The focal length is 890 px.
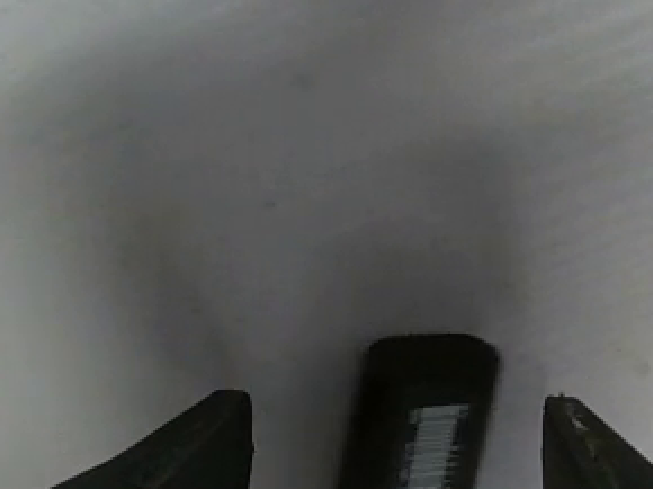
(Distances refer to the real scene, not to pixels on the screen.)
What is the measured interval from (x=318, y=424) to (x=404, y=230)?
4.1 centimetres

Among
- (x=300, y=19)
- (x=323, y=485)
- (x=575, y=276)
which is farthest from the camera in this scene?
(x=323, y=485)

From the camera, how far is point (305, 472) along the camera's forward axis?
0.161 metres

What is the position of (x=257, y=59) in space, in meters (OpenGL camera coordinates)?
(-0.009, 0.025, -0.123)

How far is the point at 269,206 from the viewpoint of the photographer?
13.4cm

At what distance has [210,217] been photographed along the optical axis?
0.135 m

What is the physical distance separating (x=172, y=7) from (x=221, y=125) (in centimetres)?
1.7

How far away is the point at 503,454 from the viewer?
161 millimetres

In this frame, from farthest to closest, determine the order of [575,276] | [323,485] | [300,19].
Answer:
[323,485]
[575,276]
[300,19]

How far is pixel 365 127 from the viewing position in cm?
12.8

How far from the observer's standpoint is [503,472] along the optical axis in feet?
0.536

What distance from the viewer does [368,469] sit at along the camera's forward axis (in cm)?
14.7

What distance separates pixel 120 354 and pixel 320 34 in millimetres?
62

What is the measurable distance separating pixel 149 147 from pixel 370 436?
0.189 ft

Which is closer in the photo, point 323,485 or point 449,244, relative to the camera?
point 449,244

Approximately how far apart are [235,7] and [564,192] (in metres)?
0.055

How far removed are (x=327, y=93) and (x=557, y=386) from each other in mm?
67

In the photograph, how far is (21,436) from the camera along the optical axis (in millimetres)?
155

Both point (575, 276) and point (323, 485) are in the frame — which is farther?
point (323, 485)

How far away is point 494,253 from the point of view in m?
0.139

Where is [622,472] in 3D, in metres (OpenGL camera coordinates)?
(0.035, -0.027, -0.100)

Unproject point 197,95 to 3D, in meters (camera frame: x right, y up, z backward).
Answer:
(-0.017, 0.020, -0.125)

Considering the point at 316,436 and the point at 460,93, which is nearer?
the point at 460,93
